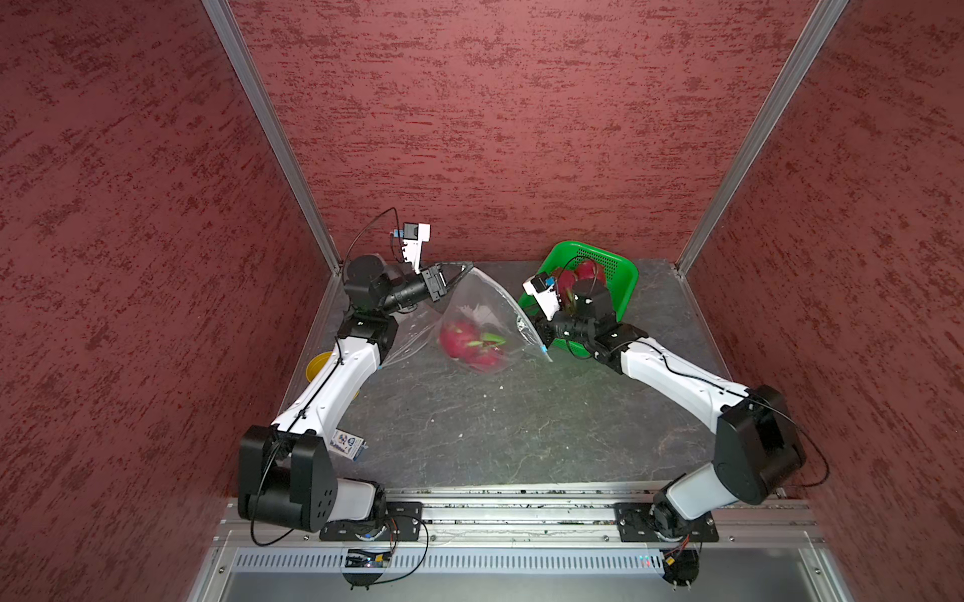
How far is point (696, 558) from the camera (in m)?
0.717
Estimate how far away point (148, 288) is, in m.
0.590
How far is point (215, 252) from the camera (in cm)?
73.0
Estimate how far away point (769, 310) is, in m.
0.888
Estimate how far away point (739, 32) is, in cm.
75.5
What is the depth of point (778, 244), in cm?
86.2
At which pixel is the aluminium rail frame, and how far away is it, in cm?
(486, 529), 75.2 cm
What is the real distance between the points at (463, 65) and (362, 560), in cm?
105.3
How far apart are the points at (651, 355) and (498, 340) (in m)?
0.343
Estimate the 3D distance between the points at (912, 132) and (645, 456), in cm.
76.2
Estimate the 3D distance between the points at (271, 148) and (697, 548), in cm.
132.1
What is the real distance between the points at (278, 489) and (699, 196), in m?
1.187
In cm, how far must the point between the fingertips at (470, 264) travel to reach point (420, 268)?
10.3
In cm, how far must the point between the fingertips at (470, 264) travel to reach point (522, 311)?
13.9
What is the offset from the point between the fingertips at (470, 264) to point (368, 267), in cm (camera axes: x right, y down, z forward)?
-15.6, 1.5, -12.1
